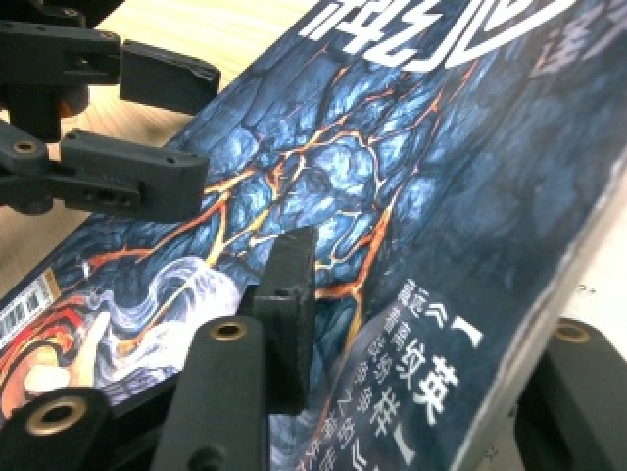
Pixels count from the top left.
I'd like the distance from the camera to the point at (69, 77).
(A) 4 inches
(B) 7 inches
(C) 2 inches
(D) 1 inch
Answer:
(B)
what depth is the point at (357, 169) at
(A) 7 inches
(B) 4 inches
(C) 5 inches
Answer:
(C)
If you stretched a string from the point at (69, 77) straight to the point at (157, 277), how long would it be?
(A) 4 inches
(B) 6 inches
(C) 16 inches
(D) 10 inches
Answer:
(A)
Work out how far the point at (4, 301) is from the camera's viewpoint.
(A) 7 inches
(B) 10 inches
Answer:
(A)
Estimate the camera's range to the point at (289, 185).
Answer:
6 inches
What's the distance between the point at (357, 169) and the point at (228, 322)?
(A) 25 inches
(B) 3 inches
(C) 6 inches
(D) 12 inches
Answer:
(B)
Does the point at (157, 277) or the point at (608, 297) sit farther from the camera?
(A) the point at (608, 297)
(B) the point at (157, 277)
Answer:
(B)
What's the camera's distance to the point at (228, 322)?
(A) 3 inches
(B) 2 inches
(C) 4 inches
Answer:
(A)
